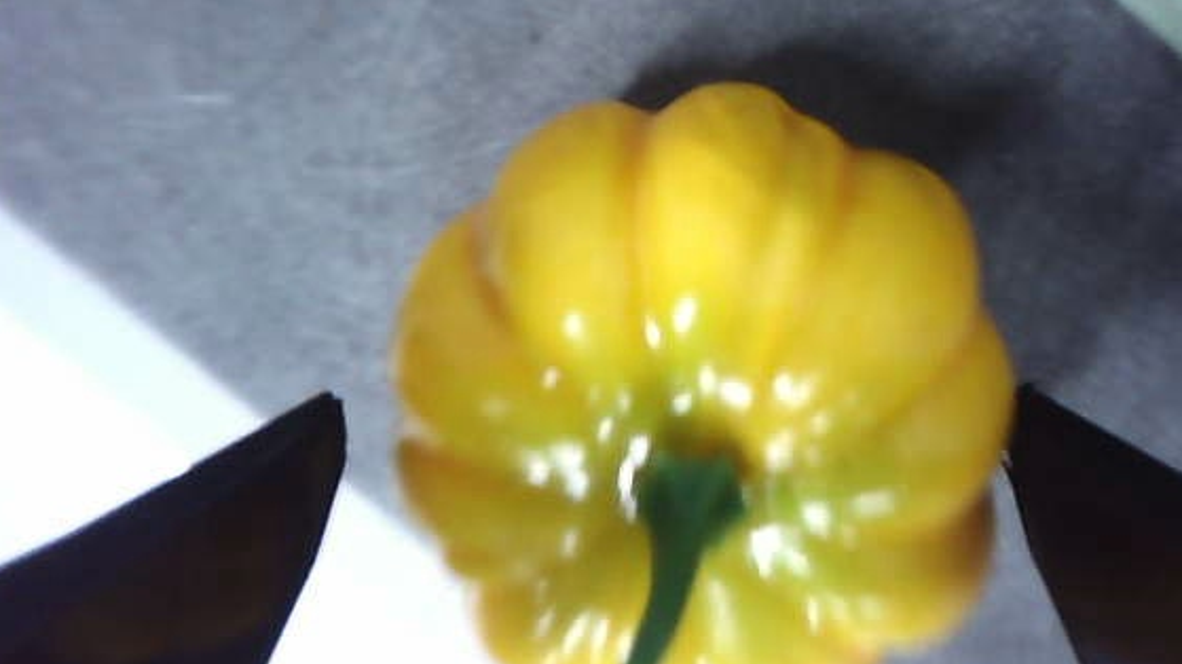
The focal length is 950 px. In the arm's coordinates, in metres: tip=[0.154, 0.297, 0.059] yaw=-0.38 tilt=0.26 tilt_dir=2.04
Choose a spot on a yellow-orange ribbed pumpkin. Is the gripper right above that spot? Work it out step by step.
Yellow-orange ribbed pumpkin: pixel (700, 366)
Spot straight below the gripper: (682, 422)
Error right in the image ≈ 0.004 m
Error up in the image ≈ 0.014 m
Image right, in the arm's axes = (cos(yaw), sin(yaw)) = (cos(-0.38), sin(-0.38)) = (0.929, -0.371)
Image up, in the arm's axes = (-sin(yaw), cos(yaw)) = (0.371, 0.929)
Move = error right × image right + error up × image up = 0.004 × (0.929, -0.371) + 0.014 × (0.371, 0.929) = (0.009, 0.012) m
Goal = tip + move = (0.154, 0.297) + (0.009, 0.012) = (0.163, 0.309) m
Length of the move = √(0.009² + 0.012²) = 0.015 m
Lined up (within 0.02 m)? 0.015 < 0.02, so yes
